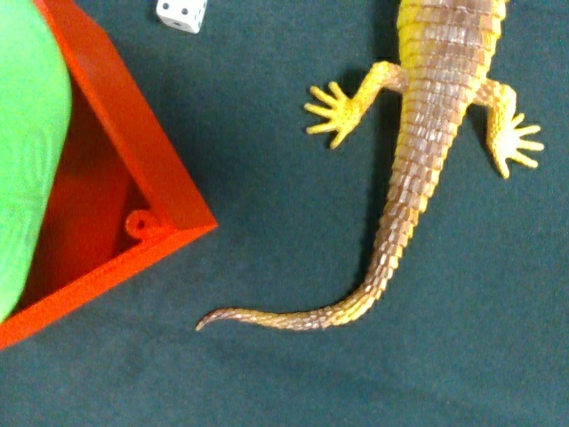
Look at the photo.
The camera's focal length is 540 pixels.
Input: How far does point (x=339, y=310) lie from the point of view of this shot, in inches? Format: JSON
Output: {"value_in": 9.4}
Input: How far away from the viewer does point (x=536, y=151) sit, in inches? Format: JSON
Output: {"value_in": 9.4}
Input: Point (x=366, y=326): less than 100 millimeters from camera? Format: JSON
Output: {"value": false}
